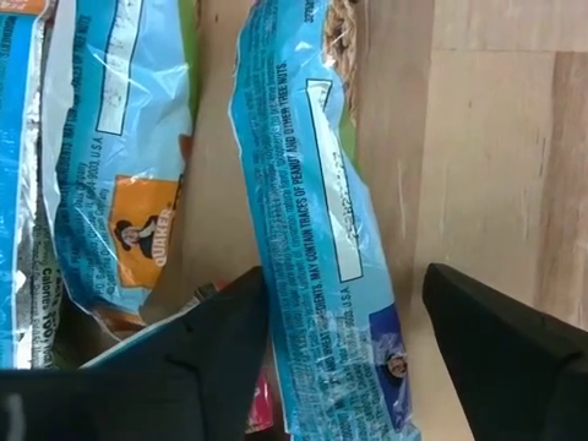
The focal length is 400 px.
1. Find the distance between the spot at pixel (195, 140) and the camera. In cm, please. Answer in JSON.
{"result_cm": 11.1}
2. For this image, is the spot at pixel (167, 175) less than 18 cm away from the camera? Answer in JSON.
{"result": true}
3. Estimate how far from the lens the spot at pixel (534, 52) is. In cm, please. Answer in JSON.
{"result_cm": 9.1}
